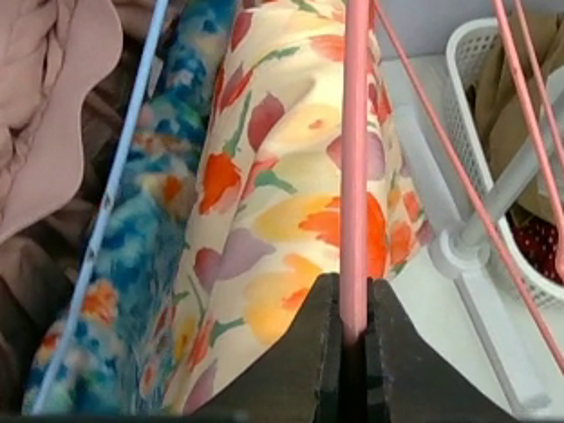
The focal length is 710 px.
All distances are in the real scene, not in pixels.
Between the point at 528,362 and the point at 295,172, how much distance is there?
20.38 inches

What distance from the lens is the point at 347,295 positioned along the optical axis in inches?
4.75

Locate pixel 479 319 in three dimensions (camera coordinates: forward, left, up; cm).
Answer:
(68.6, -19.7, -10.7)

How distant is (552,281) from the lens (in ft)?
2.214

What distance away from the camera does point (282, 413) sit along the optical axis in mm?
77

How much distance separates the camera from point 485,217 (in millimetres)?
634

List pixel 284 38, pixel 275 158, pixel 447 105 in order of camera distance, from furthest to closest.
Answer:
pixel 447 105 > pixel 284 38 > pixel 275 158

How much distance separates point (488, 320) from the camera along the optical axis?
2.239ft

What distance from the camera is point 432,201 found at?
75.1 centimetres

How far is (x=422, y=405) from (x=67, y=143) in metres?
0.266

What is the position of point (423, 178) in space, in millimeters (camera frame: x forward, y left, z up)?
(761, -156, 37)

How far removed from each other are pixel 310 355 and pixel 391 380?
1.4cm

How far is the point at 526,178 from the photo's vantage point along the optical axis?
571 millimetres

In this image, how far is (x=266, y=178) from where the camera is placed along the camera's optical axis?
0.772 feet

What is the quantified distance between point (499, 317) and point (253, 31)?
0.494 meters

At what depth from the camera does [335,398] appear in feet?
0.270

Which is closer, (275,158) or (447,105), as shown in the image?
(275,158)

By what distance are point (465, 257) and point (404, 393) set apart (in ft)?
2.114

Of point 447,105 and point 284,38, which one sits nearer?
point 284,38

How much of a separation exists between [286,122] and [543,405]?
511 mm

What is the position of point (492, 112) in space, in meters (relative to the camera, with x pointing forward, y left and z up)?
(0.740, -0.228, 0.107)

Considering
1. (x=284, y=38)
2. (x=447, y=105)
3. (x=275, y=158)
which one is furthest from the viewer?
(x=447, y=105)
